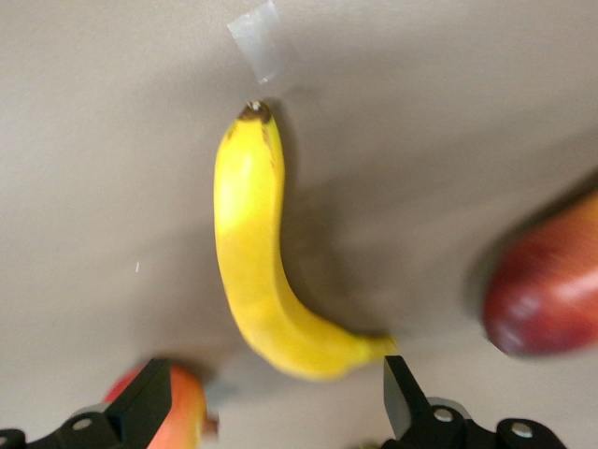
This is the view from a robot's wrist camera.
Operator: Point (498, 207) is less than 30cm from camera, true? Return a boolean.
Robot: true
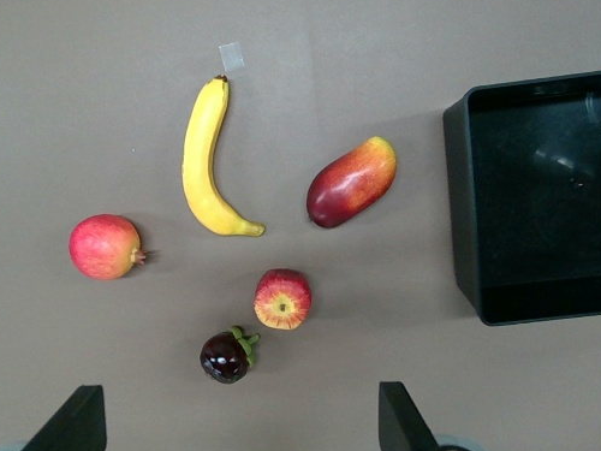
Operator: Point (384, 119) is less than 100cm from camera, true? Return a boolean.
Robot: true
